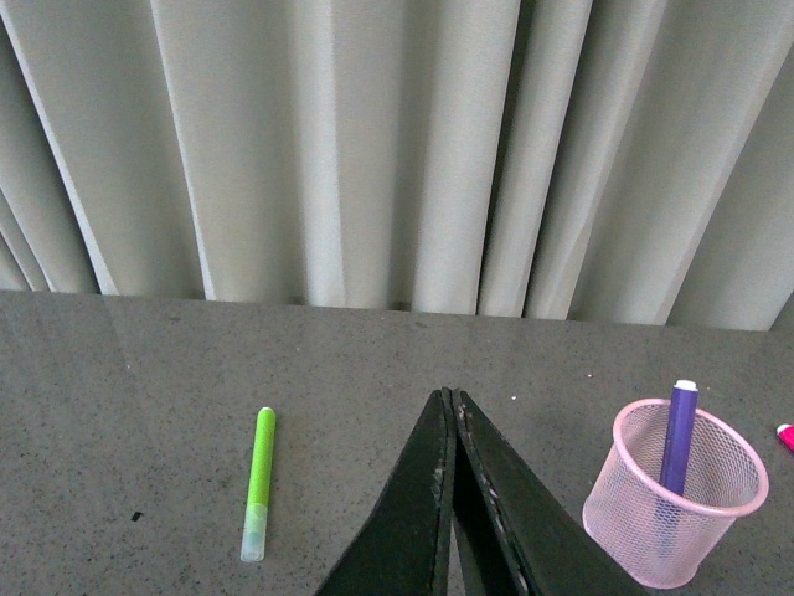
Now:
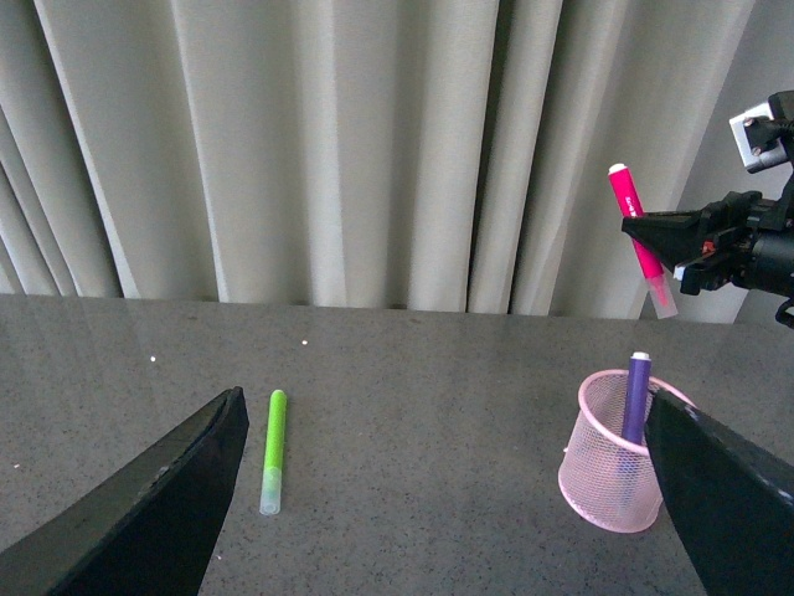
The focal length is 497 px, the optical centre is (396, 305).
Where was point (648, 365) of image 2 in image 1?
[694, 396]
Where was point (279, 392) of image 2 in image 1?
[267, 410]
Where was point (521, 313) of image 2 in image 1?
[537, 316]
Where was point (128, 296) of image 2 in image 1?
[105, 292]
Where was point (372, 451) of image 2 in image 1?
[371, 482]
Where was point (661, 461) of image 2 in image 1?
on the gripper
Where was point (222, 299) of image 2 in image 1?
[209, 297]
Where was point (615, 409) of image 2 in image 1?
[653, 445]
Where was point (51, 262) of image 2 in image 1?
[19, 255]
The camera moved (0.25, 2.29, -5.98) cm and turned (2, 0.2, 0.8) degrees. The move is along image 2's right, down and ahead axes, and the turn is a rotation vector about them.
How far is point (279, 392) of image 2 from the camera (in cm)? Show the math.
In image 1: (267, 410)
Lens distortion: small
With the camera's turn undone = (267, 410) rotated by (-2, -0.2, -0.8) degrees = (266, 430)
Parallax in y = 430 - 392 = 38 px
Pixels from centre = 430 - 305 = 125 px
Depth = (focal length × move down - pixels from centre × move ahead) / parallax = (497 × 2.29 - 125 × (-5.98)) / 38 = (1138.13 - (-747.5)) / 38 = 1885.63 / 38 = 49.6 cm
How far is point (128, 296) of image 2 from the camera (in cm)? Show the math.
In image 1: (105, 292)
Lens distortion: small
With the camera's turn undone = (105, 292) rotated by (-2, -0.2, -0.8) degrees = (103, 313)
Parallax in x = 103 - 128 = -25 px
Pixels from centre = 103 - 396 = -293 px
Depth = (focal length × move right - pixels from centre × move ahead) / parallax = (497 × 0.25 - (-293) × (-5.98)) / (-25) = (124.25 - 1752.14) / (-25) = -1627.89 / (-25) = 65.1 cm
